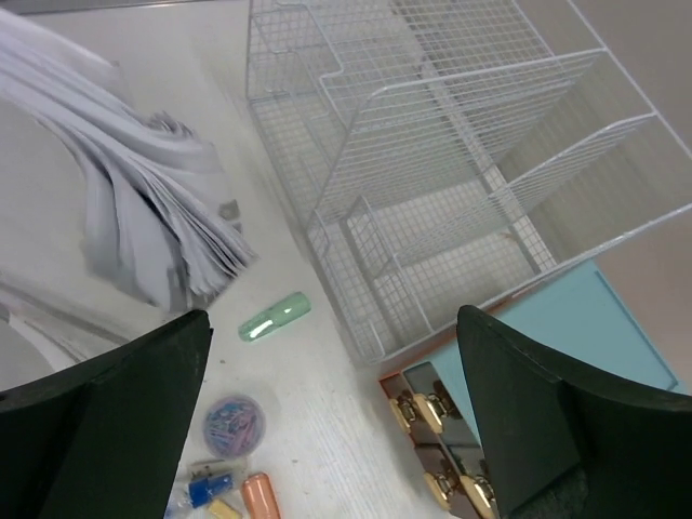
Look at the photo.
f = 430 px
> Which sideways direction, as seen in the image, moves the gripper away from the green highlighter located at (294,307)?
right
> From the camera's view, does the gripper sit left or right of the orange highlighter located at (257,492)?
right
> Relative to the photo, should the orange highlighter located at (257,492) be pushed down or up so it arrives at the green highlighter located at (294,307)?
up
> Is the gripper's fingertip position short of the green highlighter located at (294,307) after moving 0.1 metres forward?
yes
